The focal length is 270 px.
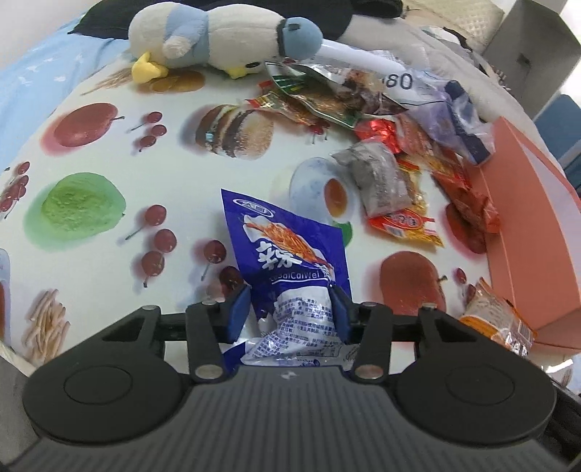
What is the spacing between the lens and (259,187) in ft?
0.825

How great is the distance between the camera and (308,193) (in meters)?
0.263

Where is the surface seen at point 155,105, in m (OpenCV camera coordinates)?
(-0.162, -0.150, 0.276)

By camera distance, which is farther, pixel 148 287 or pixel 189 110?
pixel 189 110

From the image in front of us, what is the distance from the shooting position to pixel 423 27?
889mm

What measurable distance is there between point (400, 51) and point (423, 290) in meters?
0.511

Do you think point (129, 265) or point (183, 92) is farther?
point (183, 92)

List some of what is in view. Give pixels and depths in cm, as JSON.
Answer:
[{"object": "crinkly blue foil snack packet", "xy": [287, 261], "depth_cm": 14.7}, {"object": "fruit-printed tablecloth", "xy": [109, 153], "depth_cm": 22.2}]

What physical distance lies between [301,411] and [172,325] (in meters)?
0.062

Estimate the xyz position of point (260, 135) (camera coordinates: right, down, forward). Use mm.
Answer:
(-33, -104, 291)

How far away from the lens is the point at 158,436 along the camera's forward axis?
0.036 m

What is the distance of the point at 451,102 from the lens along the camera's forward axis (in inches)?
13.04

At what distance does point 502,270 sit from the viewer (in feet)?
0.852

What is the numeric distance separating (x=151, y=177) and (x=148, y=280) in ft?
0.333

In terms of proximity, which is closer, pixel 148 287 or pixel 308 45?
pixel 148 287

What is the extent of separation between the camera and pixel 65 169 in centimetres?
19.6

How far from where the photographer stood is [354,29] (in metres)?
0.475

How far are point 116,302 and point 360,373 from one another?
16.9cm
